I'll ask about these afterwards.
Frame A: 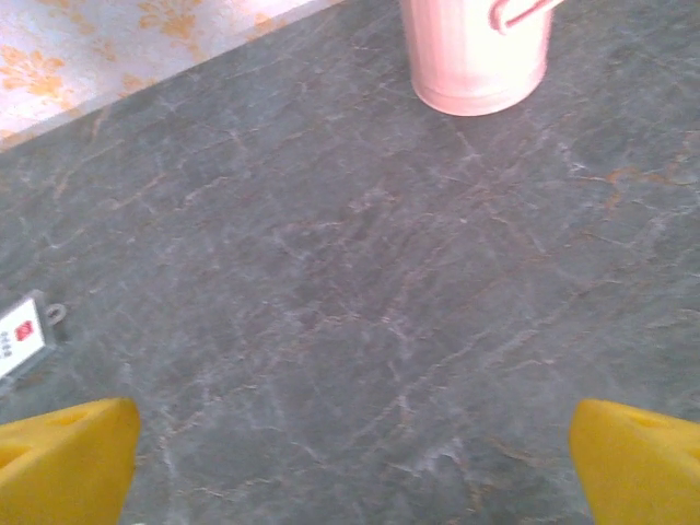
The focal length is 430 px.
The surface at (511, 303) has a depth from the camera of 0.227 m.
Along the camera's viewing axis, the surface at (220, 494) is 0.223 m out.
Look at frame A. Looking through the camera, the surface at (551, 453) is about 0.193 m away.
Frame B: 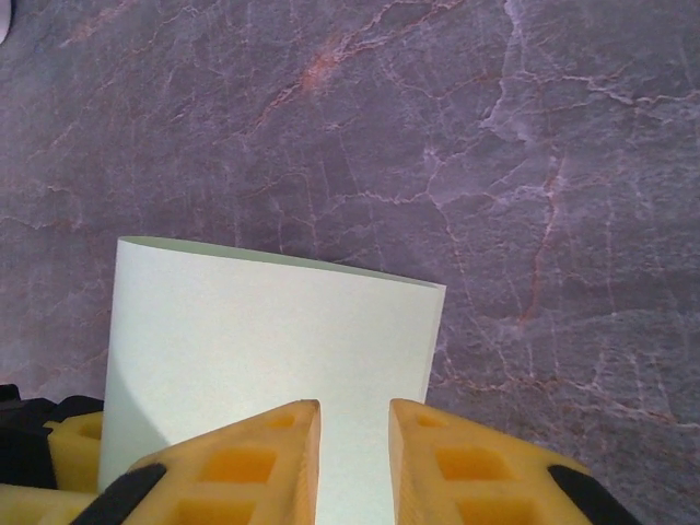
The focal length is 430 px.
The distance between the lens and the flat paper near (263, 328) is 0.115 m.
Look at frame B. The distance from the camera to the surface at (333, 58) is 0.140 m.
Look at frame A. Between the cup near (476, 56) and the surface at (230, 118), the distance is 0.202 m.
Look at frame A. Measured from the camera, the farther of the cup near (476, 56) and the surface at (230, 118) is the surface at (230, 118).
